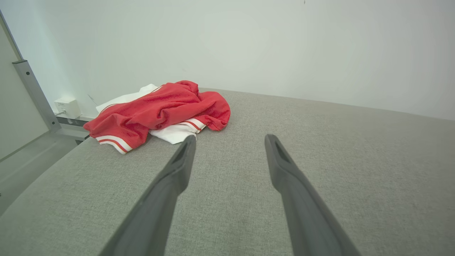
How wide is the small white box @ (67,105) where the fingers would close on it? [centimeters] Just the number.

9.4

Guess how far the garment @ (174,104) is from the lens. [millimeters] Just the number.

273

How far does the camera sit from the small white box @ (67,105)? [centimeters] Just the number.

77.3

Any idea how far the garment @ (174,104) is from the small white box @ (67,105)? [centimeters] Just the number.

83.6

